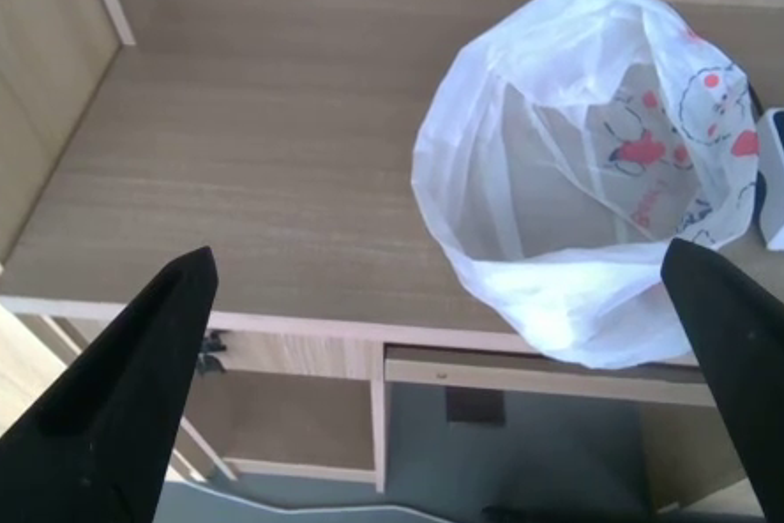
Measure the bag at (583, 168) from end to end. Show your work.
Physical size ~ 25.8 cm
Opposite edges: (434, 97), (732, 240)
Size in pixels = sqrt((732 - 434)**2 + (240 - 97)**2) = 331 px
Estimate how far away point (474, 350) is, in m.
0.541
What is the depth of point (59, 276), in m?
0.468
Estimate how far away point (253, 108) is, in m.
0.581
